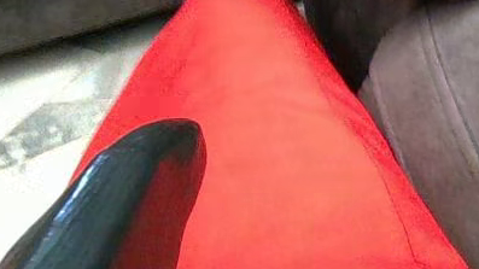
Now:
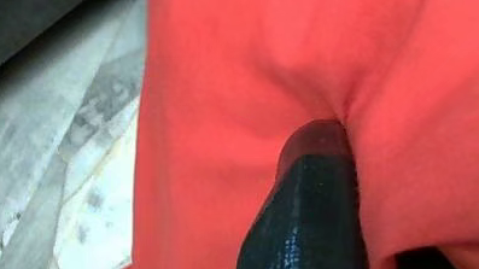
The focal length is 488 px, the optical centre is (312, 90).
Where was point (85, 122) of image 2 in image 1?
[5, 152]
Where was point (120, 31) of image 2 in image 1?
[76, 78]
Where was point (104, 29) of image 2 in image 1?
[61, 71]
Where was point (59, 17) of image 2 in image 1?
[24, 46]
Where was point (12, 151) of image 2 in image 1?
out of view
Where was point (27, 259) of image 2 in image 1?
out of view
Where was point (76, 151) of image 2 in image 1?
out of view
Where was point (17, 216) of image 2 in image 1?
out of view
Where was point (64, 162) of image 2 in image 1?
out of view
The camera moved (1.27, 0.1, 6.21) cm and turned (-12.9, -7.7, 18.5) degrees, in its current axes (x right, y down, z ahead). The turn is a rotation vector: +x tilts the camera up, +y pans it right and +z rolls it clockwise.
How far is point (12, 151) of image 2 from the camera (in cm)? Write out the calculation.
Match in image 1: out of view, so can't triangulate
Depth by eye ≈ 86.1 cm
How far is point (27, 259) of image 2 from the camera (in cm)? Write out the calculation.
Match in image 1: out of view, so can't triangulate
Depth by eye ≈ 72.8 cm
